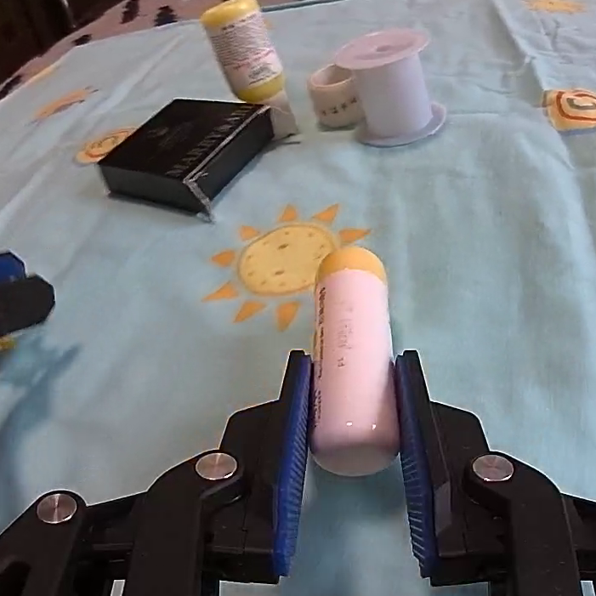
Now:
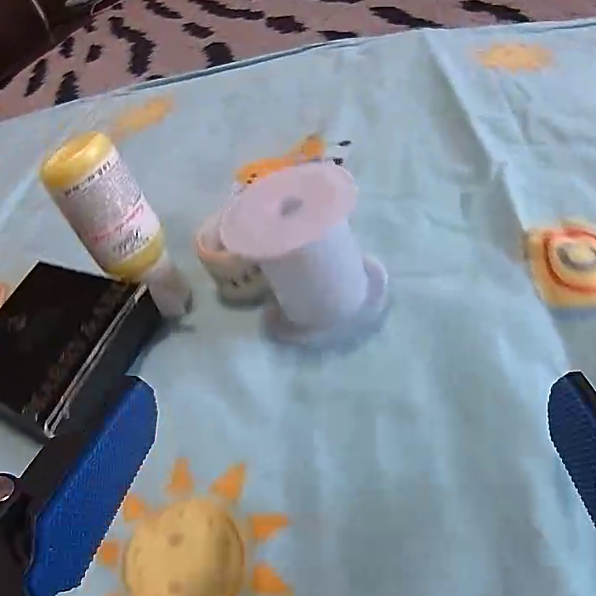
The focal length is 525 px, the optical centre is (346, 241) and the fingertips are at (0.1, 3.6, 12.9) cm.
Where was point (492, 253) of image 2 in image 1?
[521, 103]
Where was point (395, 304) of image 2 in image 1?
[450, 125]
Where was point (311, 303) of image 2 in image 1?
[392, 114]
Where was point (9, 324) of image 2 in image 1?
[151, 133]
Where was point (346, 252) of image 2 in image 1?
[419, 83]
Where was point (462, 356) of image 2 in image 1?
[496, 148]
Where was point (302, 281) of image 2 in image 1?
[387, 92]
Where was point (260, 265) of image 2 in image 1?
[358, 91]
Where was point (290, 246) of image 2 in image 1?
[383, 62]
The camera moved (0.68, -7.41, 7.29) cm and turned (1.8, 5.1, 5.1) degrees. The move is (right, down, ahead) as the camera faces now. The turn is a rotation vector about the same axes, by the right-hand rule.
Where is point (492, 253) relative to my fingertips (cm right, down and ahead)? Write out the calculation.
Match in image 1: (521, 103)
Lens distortion: too large to triangulate
Depth ≈ 18.9 cm
Right of the camera = (x - centre x) · depth / focal length = (492 - 346) · 18.9 / 525 = 5.3 cm
Down from the camera = (y - centre y) · depth / focal length = (253 - 241) · 18.9 / 525 = 0.4 cm
From the fingertips = (right, down, depth) - fingertips = (5.3, 0.4, 18.9) - (0.1, 3.6, 12.9) = (5.2, -3.2, 6.0) cm
Would the fingertips close on that exact spot? no
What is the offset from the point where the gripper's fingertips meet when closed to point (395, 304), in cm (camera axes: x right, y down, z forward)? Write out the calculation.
Match in image 1: (450, 125)
Lens distortion: small
With the camera's turn undone = (450, 125) rotated by (-1.8, -5.1, -5.1) degrees = (392, 137)
Disparity in y = 137 - 304 = -167 px
Pixels from centre = 137 - 241 = -104 px
Depth = (focal length · move down - pixels from centre · move ahead) / disparity = (525 · (-7.41) - (-104) · 7.29) / (-167) = (-3890.25 - (-758.16)) / (-167) = -3132.09 / (-167) = 18.8 cm
Right of the camera = (x - centre x) · depth / focal length = (395 - 346) · 18.8 / 525 = 1.8 cm
Down from the camera = (y - centre y) · depth / focal length = (304 - 241) · 18.8 / 525 = 2.3 cm
From the fingertips = (right, down, depth) - fingertips = (1.8, 2.3, 18.8) - (0.1, 3.6, 12.9) = (1.7, -1.3, 5.9) cm
Would the fingertips close on that exact spot? no
